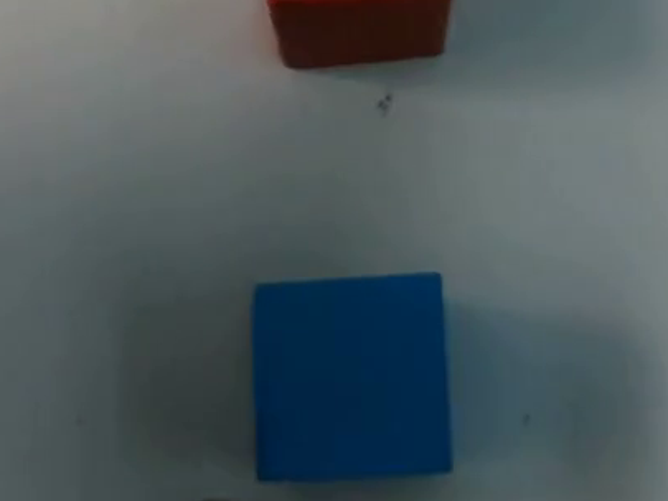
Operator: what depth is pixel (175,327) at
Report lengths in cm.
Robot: 30.4cm
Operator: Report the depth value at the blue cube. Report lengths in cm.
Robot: 24.9cm
